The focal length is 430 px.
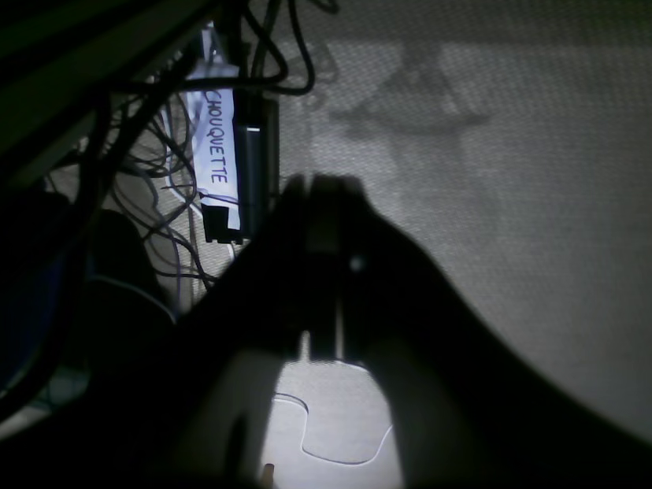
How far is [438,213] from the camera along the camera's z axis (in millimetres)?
685

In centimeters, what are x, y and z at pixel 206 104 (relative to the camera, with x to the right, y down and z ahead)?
(-15.3, -18.0, 55.2)

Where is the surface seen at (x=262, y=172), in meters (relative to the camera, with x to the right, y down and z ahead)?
(-0.089, -0.102, 0.605)

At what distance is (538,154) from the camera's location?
2.037 feet

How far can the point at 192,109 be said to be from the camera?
0.560 meters

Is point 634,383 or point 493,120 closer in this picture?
point 493,120

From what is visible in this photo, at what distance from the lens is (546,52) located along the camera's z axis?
1.782 feet

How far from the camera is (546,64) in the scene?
55.1 cm

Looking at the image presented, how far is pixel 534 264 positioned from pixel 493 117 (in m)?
0.279

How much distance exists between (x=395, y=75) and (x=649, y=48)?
1.043 feet

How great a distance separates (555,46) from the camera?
21.22 inches

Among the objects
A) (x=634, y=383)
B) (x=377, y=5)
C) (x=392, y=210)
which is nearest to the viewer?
(x=377, y=5)

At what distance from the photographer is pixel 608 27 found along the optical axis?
0.523m

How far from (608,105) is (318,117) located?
394 mm

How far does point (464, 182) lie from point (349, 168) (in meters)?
0.176

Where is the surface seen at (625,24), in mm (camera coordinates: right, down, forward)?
(368, -270, 520)

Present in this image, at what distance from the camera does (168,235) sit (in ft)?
2.374

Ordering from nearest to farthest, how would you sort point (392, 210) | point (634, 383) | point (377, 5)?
1. point (377, 5)
2. point (392, 210)
3. point (634, 383)

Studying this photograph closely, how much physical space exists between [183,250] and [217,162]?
0.207 meters

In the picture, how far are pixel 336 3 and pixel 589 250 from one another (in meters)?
0.553

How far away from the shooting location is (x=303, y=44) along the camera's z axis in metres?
0.554
